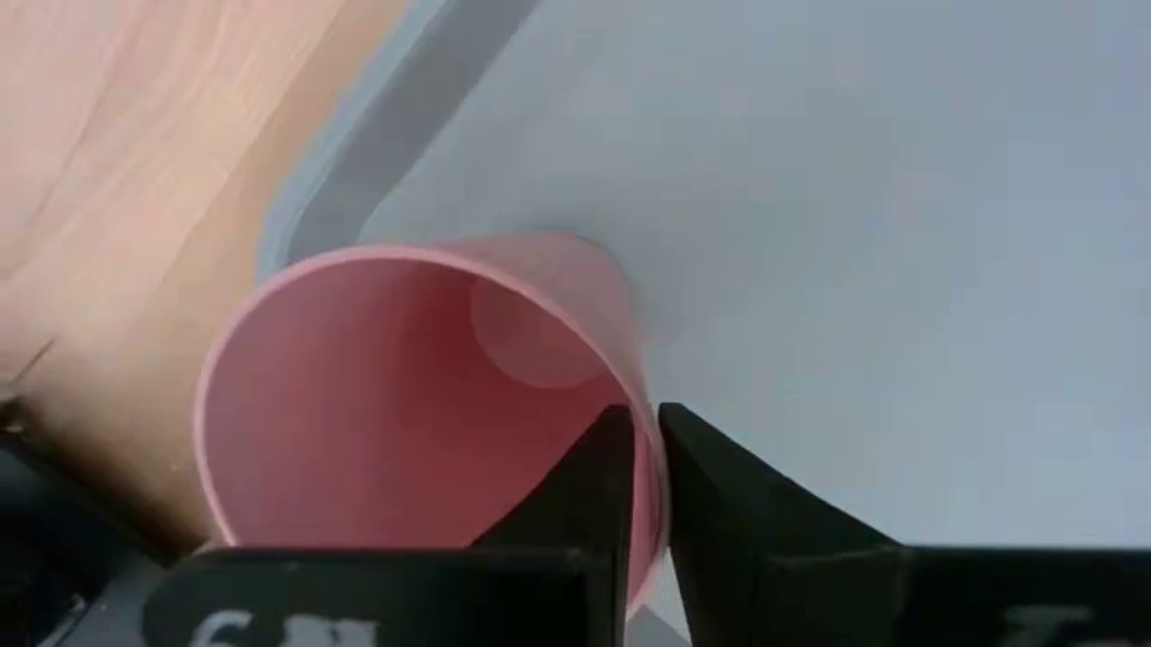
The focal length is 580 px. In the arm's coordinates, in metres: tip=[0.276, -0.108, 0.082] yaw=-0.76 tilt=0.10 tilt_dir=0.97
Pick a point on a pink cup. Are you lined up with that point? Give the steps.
Pink cup: at (414, 414)
Spot straight below the gripper: (615, 314)
Offset right in the image ≈ -0.053 m
Offset up in the image ≈ -0.010 m
Image right, in the arm's axes = (cos(yaw), sin(yaw)) = (cos(-0.76), sin(-0.76)) = (0.725, -0.689)
Image up, in the arm's axes = (-sin(yaw), cos(yaw)) = (0.689, 0.725)
Move = offset right * image right + offset up * image up = -0.053 * (0.725, -0.689) + (-0.010) * (0.689, 0.725) = (-0.045, 0.029) m
New position = tip + move = (0.276, -0.108) + (-0.045, 0.029) = (0.231, -0.079) m
Length of the move = sqrt((-0.045)^2 + 0.029^2) = 0.054 m
Lined up (within 0.02 m)? 0.054 >= 0.02, so no
